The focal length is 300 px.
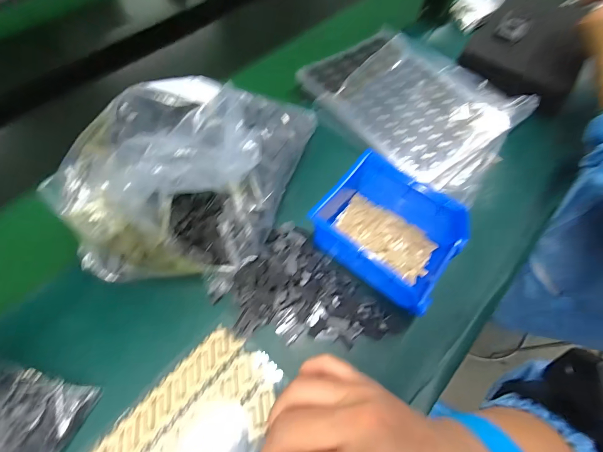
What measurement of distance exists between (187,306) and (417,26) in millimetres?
617

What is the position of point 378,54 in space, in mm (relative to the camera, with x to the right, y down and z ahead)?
(123, -274, 472)

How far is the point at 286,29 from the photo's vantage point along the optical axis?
70.8cm

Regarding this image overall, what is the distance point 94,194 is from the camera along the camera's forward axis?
0.259 metres

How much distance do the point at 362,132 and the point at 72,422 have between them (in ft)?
1.417

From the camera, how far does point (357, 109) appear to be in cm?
41.2

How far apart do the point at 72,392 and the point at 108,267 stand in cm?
11.0

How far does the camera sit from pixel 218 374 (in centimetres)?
27.9

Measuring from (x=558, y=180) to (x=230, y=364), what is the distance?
46.3 cm

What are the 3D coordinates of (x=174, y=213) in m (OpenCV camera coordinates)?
(-0.130, -0.013, 0.303)

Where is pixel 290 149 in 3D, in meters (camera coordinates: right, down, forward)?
(-0.012, -0.087, 0.340)

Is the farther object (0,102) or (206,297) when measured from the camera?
(0,102)

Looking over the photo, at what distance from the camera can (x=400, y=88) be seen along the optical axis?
0.444m

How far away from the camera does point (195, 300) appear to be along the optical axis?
0.306 metres

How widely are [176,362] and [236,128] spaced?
23.2cm

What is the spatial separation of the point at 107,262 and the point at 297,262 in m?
0.188

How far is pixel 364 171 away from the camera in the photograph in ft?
1.091

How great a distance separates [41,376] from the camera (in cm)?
26.4

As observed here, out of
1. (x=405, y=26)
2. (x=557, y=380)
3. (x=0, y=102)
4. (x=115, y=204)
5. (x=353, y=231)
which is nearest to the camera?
(x=557, y=380)

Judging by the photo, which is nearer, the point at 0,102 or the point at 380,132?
the point at 380,132

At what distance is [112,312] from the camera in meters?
0.303

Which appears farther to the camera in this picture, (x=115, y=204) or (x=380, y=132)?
(x=380, y=132)

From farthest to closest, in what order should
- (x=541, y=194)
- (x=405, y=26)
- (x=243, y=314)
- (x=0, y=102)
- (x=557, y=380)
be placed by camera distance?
1. (x=405, y=26)
2. (x=0, y=102)
3. (x=541, y=194)
4. (x=243, y=314)
5. (x=557, y=380)
